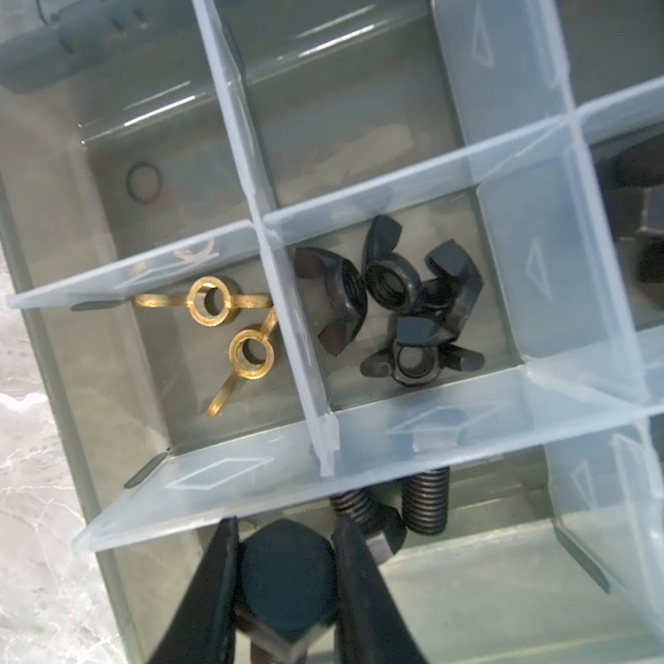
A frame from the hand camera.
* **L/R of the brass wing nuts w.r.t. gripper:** left
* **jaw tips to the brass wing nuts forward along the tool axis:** 2.6 in
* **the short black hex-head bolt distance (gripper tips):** 0.7 in
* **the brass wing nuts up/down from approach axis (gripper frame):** 1.1 in up
